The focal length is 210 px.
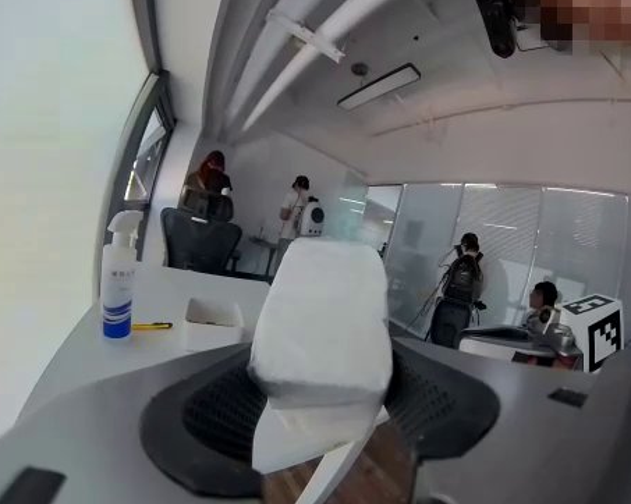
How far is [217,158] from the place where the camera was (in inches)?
71.70

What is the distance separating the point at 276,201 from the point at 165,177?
1.797 meters

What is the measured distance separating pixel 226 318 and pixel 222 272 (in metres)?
0.992

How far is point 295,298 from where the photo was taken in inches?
3.73

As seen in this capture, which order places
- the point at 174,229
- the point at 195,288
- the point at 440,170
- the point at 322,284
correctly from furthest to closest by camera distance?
the point at 440,170, the point at 174,229, the point at 195,288, the point at 322,284

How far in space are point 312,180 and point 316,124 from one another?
3.512ft

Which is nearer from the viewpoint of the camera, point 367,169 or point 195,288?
point 195,288

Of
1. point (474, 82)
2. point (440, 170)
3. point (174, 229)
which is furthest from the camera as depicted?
point (440, 170)

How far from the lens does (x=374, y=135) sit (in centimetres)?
413.2

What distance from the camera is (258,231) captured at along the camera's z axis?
3.272 meters

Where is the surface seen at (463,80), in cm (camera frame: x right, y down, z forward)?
(189.6, -220.3, 184.4)

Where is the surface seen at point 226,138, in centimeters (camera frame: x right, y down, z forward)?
(-130.1, -161.9, 266.7)

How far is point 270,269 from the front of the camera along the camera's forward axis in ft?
11.041

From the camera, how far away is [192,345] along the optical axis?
1.258ft

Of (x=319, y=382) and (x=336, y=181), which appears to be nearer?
(x=319, y=382)

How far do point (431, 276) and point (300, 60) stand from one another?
9.793 ft

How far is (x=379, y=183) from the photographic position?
12.829ft

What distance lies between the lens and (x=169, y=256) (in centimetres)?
125.1

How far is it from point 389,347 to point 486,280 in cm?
298.5

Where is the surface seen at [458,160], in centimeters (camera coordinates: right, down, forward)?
(217.6, -136.8, 262.1)

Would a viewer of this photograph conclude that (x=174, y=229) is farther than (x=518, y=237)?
No

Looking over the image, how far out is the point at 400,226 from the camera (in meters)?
3.437
